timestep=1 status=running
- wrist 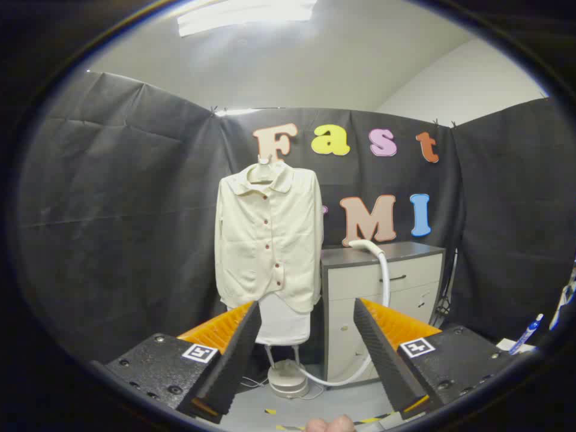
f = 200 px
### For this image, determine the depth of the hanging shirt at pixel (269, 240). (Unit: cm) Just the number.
70.7

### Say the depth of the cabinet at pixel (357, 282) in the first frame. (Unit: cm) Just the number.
63.3

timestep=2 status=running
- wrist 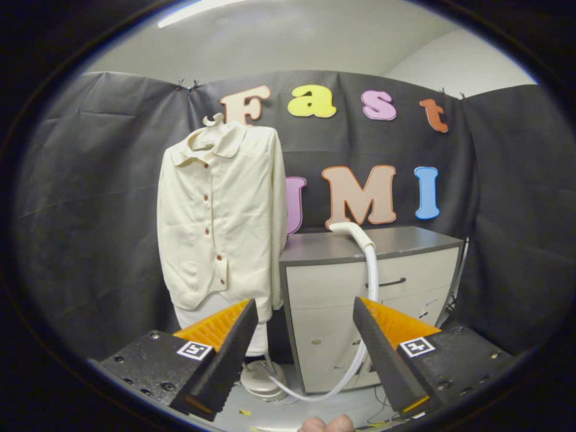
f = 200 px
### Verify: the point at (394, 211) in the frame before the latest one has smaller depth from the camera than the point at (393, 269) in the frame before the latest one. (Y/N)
N

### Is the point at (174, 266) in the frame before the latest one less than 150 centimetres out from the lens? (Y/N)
Y

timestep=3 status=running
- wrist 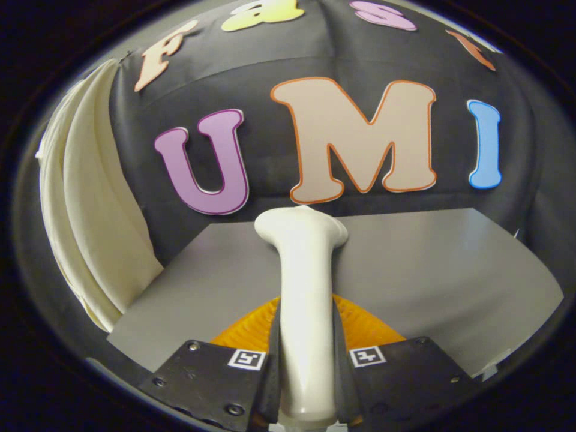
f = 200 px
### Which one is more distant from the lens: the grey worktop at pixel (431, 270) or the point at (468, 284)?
grey worktop at pixel (431, 270)

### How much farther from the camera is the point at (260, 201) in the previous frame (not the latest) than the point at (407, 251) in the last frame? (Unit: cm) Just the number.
28.2

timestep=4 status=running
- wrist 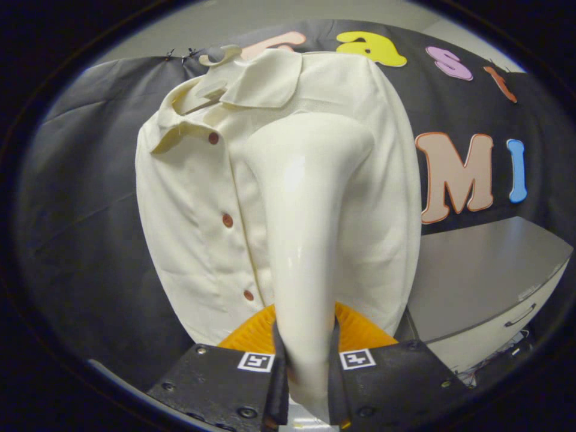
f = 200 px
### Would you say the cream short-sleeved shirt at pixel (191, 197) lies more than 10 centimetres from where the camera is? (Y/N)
Y

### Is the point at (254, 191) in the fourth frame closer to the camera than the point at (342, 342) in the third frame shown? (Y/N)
N

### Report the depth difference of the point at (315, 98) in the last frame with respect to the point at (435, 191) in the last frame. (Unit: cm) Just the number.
-29.8

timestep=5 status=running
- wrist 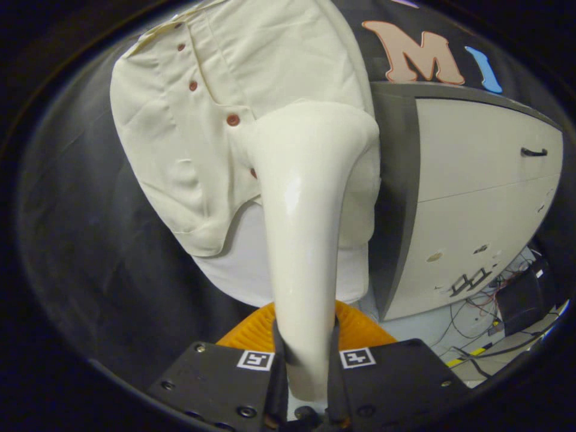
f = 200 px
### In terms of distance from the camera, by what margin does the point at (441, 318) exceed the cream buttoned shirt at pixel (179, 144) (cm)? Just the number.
41.0

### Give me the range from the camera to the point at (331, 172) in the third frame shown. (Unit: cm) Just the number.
40.0

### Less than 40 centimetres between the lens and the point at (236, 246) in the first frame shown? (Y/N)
N

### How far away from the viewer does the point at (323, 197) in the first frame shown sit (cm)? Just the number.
107.6

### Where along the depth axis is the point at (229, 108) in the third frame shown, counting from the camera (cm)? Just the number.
36.0

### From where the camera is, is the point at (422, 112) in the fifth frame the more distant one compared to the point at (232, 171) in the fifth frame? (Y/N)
N

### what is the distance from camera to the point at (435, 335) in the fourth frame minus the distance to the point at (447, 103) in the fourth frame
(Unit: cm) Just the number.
-22.3

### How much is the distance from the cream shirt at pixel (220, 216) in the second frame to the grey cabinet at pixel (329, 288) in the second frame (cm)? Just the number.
34.7

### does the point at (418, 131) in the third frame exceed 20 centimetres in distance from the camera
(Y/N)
Y

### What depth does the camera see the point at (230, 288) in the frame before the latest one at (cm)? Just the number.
21.5

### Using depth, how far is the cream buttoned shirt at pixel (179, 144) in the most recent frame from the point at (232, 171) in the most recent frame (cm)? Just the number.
9.0

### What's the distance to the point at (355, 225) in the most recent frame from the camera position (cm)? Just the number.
22.9

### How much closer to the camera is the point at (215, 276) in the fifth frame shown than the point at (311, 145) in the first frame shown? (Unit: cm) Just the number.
71.8

